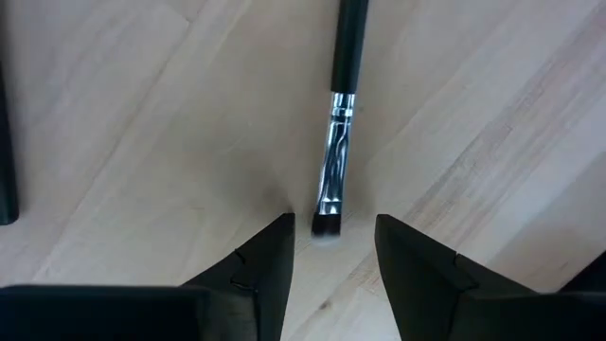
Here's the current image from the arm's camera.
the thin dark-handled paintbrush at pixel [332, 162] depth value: 4 in
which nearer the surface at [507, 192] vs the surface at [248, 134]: the surface at [248, 134]
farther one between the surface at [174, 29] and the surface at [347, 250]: the surface at [347, 250]
